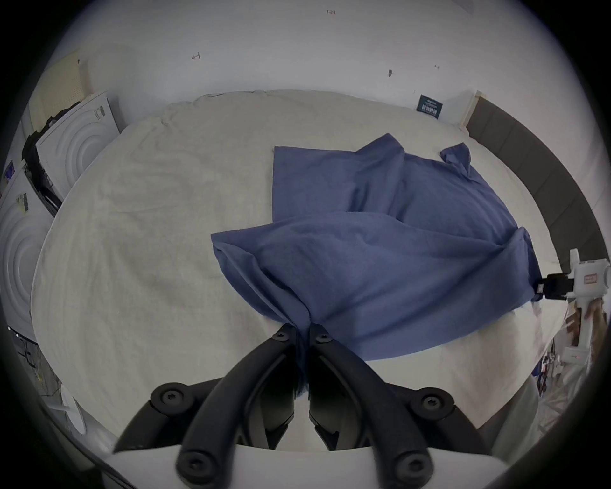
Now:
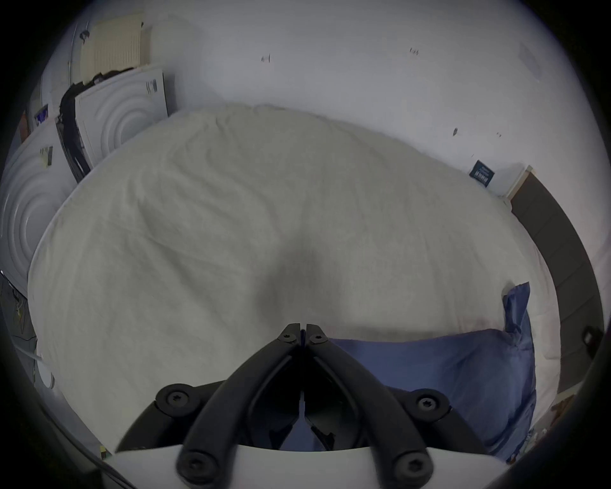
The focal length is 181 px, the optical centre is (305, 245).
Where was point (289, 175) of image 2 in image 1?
[222, 136]
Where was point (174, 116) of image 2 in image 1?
[125, 130]
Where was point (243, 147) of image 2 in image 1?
[185, 131]
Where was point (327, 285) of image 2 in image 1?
[252, 192]
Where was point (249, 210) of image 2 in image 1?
[190, 166]
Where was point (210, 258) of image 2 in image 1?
[162, 204]
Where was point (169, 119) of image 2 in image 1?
[121, 134]
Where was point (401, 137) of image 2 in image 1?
[338, 90]
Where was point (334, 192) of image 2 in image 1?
[260, 136]
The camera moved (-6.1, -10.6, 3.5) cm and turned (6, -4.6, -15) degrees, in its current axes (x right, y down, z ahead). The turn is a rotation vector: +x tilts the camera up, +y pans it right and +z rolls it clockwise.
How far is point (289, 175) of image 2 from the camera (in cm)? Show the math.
Match in image 1: (222, 136)
Lens distortion: too large to triangulate
Estimated depth ≈ 32.1 cm
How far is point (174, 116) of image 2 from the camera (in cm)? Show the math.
Match in image 1: (125, 130)
Lens distortion: too large to triangulate
Estimated depth ≈ 55.1 cm
